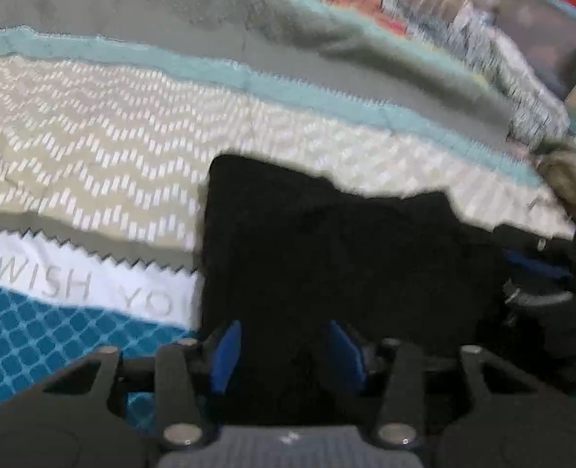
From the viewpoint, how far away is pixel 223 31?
0.534 metres

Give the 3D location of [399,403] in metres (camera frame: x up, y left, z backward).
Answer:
(-0.035, -0.023, -0.067)

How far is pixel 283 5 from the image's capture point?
1.833 feet

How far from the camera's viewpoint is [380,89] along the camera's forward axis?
60.9 cm

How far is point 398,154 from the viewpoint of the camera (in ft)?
1.511

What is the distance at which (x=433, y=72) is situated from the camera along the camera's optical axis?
67.0 cm

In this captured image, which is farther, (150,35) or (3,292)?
(150,35)

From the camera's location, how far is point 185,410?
0.065 metres

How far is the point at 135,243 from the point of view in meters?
0.213

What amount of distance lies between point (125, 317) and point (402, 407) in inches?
6.00

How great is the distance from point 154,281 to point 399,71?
646 millimetres

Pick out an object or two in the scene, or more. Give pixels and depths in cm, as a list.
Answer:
- bed (86, 136): 25.8 cm
- bedspread (62, 160): 22.9 cm

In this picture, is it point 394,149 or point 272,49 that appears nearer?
point 394,149

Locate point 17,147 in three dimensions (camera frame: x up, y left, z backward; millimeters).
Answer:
(68, 210, -218)

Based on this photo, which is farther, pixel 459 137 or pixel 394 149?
pixel 459 137

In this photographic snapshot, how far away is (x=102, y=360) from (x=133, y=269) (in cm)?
12.4

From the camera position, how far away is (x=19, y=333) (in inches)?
5.49

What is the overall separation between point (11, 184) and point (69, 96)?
142 mm
